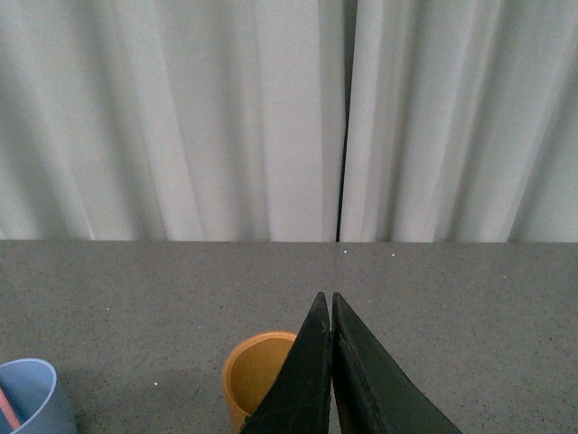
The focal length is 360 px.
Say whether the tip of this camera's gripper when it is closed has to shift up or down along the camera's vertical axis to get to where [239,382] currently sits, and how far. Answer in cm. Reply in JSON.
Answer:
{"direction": "down", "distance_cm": 10.7}

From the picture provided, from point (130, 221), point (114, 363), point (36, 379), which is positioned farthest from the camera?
point (130, 221)

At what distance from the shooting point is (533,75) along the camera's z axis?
1.680 ft

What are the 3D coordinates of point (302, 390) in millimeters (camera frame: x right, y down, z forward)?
(2, 31, 65)

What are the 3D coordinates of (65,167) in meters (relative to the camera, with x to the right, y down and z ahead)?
(-0.383, -0.092, 0.610)

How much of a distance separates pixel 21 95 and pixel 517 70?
768mm

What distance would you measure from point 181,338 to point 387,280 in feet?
1.03

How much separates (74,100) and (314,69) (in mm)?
373

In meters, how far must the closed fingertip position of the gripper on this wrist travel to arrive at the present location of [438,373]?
0.38

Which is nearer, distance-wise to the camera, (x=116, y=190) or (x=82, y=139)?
(x=82, y=139)

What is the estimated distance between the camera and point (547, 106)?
0.52 m

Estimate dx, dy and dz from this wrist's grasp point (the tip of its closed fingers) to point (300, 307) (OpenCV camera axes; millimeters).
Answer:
(7, 100, 411)

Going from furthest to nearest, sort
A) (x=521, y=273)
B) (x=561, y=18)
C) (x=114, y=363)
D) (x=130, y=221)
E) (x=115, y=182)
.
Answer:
(x=130, y=221)
(x=115, y=182)
(x=521, y=273)
(x=561, y=18)
(x=114, y=363)

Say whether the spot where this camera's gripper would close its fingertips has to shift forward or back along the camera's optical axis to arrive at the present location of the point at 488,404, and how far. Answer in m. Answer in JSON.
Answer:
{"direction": "forward", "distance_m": 0.276}

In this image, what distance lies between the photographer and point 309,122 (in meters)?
0.55

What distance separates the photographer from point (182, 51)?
19.84 inches

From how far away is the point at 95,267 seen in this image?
60.7 centimetres

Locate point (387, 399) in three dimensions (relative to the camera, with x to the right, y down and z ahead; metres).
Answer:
(0.017, 0.031, 0.063)

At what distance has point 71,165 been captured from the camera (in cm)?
60.5

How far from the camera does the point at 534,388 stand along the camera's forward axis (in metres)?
0.39

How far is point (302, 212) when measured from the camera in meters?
0.63

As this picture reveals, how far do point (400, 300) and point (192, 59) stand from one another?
0.46 m

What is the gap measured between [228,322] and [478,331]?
32.9cm

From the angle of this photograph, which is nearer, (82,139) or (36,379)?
(36,379)

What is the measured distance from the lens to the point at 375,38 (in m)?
0.48

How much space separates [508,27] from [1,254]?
2.984 ft

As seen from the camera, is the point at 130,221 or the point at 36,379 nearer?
the point at 36,379
